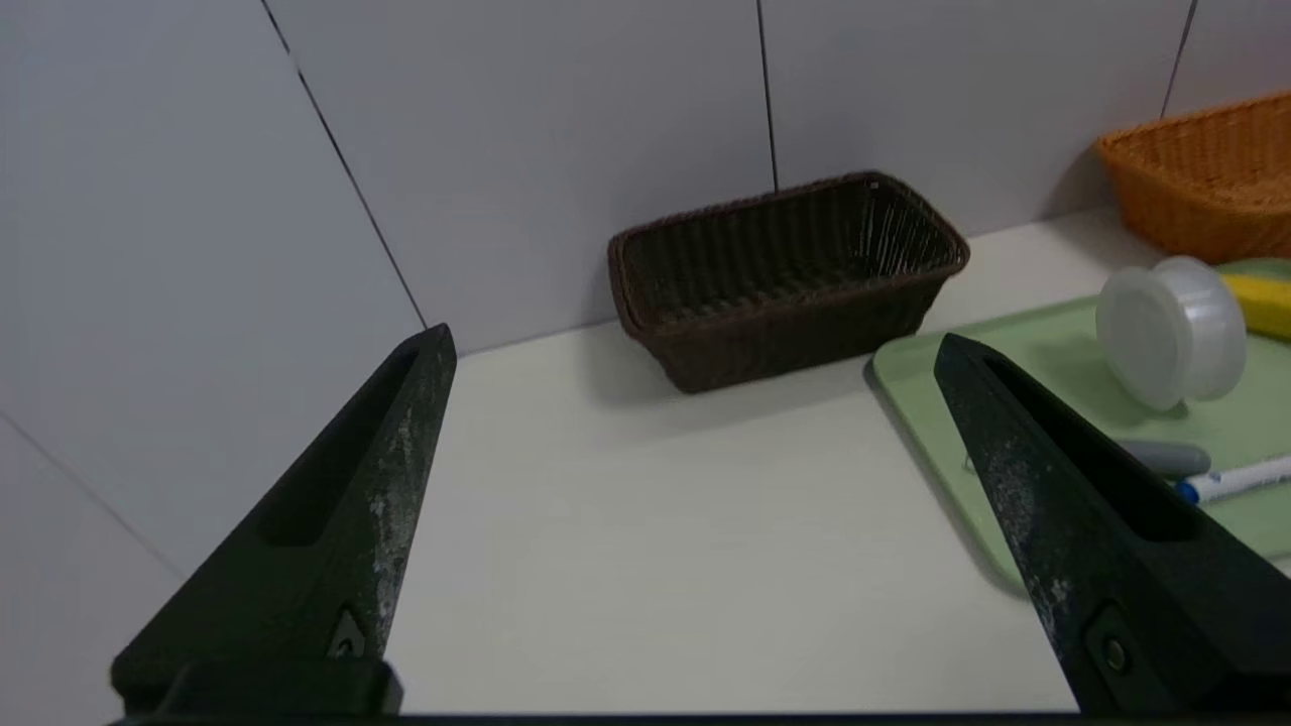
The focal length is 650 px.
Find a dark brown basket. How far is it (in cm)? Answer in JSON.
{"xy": [769, 283], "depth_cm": 70.3}
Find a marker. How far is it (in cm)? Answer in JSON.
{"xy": [1216, 485], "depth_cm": 40.4}
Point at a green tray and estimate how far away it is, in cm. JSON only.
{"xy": [1239, 425], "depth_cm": 45.0}
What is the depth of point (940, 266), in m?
0.52
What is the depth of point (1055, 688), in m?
0.35
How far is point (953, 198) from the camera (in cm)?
69.3
